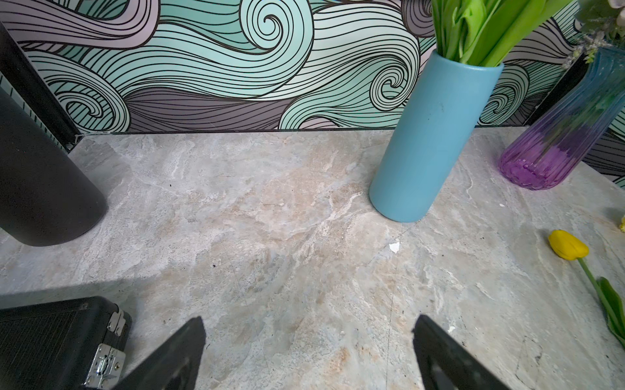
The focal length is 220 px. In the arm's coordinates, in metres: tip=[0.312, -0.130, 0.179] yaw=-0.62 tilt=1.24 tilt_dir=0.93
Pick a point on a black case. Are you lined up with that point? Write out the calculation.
Black case: pixel (53, 335)
Spot straight below the gripper: (297, 381)
Offset right in the image: about -0.205 m
Offset up in the image: about 0.020 m
Image right, in the arm's axes = (cos(yaw), sin(yaw)) = (cos(-0.62), sin(-0.62)) = (0.814, -0.581)
Image up, in the arm's axes = (-sin(yaw), cos(yaw)) = (0.581, 0.814)
Move = offset right * image right + offset up * image up = -0.205 * (0.814, -0.581) + 0.020 * (0.581, 0.814) = (-0.155, 0.135) m
Goal = tip + move = (0.312, -0.130) + (-0.155, 0.135) = (0.157, 0.005) m
Length of the move = sqrt((-0.155)^2 + 0.135^2) = 0.206 m
Lined up (within 0.02 m)? 0.206 >= 0.02, so no
